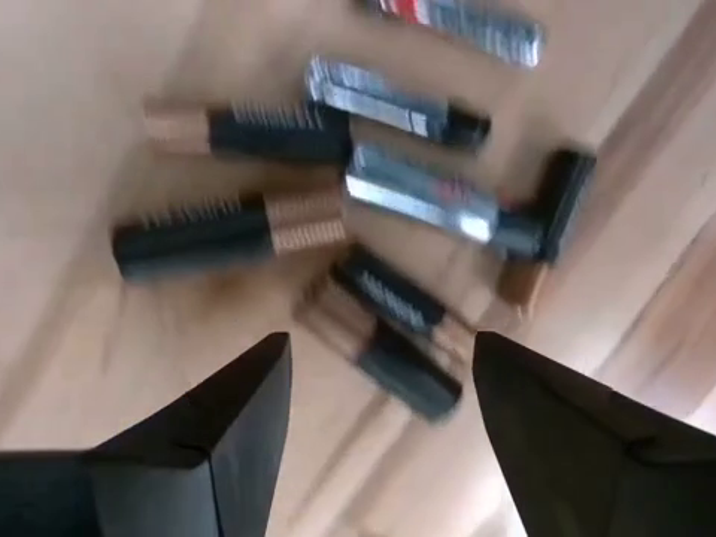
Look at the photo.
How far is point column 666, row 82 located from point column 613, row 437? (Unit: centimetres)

10.9

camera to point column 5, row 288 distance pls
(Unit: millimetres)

106

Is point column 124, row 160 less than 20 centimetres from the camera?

yes

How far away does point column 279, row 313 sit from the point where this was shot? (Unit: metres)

0.122

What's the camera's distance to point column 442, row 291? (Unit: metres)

0.130

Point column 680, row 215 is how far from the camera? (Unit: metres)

0.141

